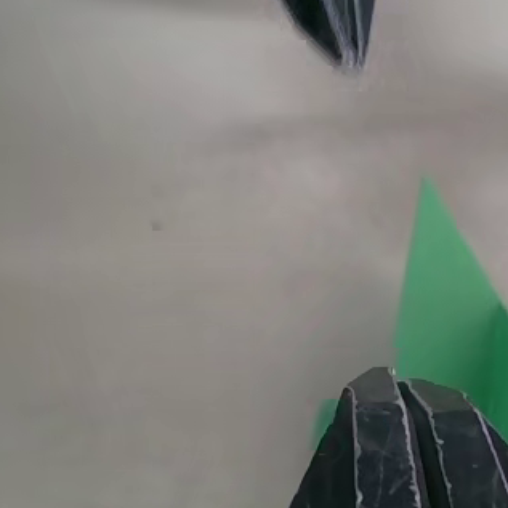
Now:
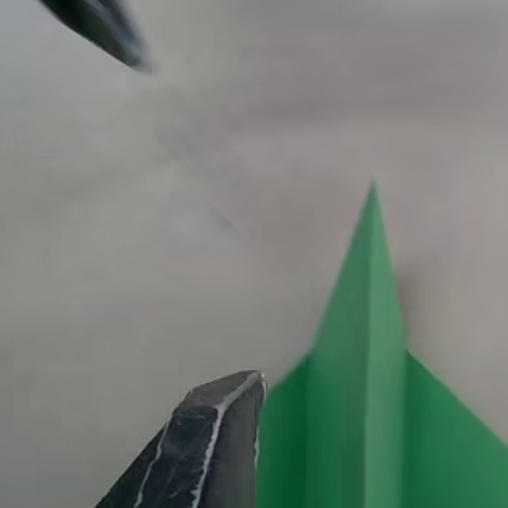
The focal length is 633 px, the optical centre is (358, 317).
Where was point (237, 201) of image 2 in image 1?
[396, 209]
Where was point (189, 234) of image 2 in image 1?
[357, 230]
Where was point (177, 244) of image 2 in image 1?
[347, 236]
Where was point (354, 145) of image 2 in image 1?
[491, 178]
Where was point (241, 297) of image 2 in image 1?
[397, 281]
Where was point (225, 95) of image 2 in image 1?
[387, 130]
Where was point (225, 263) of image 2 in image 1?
[385, 255]
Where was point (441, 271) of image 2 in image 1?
out of view
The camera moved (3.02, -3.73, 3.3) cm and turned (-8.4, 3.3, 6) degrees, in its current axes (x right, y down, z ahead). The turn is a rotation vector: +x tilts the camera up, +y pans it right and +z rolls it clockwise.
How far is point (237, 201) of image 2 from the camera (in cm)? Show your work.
In image 1: (396, 209)
Lens distortion: small
Without the rotation = (396, 209) rotated by (8.4, -3.3, -6) degrees = (343, 109)
Shift in x = 343 - 237 = 106 px
Pixels from centre = 343 - 358 = -15 px
Depth = (focal length × move right - pixels from centre × move ahead) / shift = (633 × 3.02 - (-15) × 3.3) / 106 = (1911.66 - (-49.5)) / 106 = 1961.16 / 106 = 18.5 cm
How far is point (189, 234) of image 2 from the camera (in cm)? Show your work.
In image 1: (357, 230)
Lens distortion: small
Without the rotation = (357, 230) rotated by (8.4, -3.3, -6) degrees = (306, 135)
Shift in x = 306 - 189 = 117 px
Pixels from centre = 306 - 358 = -52 px
Depth = (focal length × move right - pixels from centre × move ahead) / shift = (633 × 3.02 - (-52) × 3.3) / 117 = (1911.66 - (-171.6)) / 117 = 2083.26 / 117 = 17.8 cm
